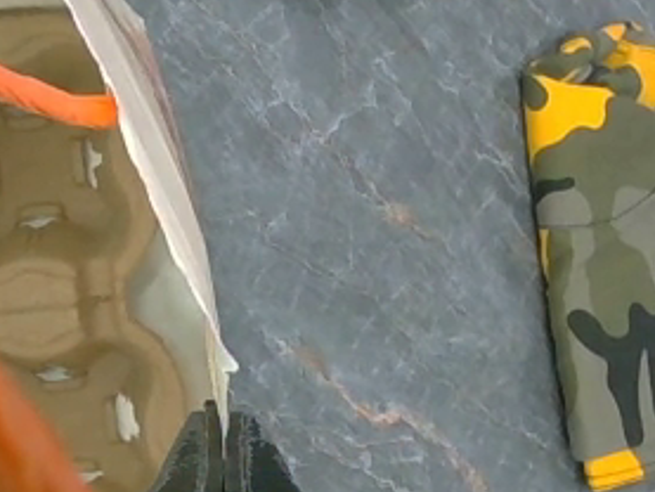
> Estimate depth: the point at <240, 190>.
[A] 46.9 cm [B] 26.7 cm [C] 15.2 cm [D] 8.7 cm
A
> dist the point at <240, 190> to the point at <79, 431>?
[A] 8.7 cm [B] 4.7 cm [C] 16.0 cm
C
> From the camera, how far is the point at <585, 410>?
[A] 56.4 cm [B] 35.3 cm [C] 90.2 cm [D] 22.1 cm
A
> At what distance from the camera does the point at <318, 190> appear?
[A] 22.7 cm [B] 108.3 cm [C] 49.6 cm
C
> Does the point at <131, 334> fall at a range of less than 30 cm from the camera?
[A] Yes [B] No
B
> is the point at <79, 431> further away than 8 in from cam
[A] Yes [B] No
A
